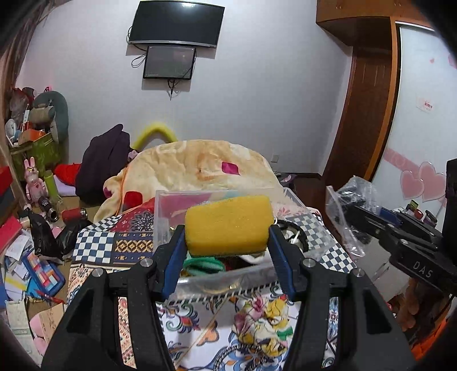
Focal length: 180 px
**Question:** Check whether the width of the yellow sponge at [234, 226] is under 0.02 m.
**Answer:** No

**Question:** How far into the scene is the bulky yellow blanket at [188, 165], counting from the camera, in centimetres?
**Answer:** Roughly 75.6 cm

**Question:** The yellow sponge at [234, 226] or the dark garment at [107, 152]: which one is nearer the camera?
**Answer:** The yellow sponge

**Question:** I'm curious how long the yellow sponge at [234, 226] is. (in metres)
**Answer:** Roughly 0.056 m

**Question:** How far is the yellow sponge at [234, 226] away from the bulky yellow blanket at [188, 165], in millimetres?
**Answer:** Roughly 682 mm

